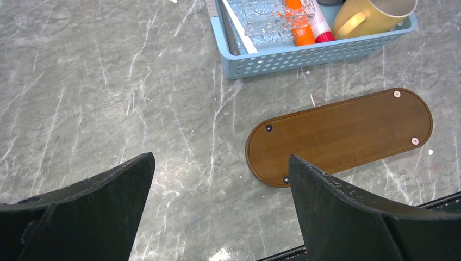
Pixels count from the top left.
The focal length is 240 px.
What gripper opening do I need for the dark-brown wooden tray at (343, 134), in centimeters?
It's about 10 centimeters across.
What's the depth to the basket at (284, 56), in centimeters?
The basket at (284, 56) sits about 33 centimeters away.
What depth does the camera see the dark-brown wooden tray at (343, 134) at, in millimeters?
Close to 351 millimeters.
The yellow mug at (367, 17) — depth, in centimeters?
The depth is 32 centimeters.
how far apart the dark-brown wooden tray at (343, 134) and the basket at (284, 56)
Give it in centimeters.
Around 15 centimeters.
